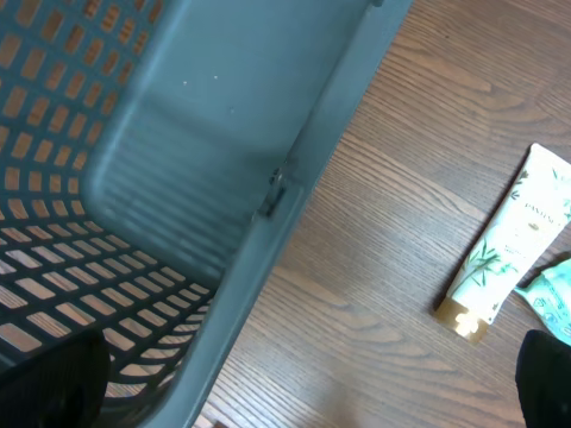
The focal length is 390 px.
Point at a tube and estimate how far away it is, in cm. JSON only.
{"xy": [552, 189], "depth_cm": 39.0}
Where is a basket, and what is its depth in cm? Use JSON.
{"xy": [137, 118], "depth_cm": 46.4}
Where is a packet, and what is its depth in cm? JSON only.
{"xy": [565, 295], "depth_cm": 37.6}
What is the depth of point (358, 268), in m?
0.430
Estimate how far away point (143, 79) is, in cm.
45.8
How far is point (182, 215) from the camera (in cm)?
45.2
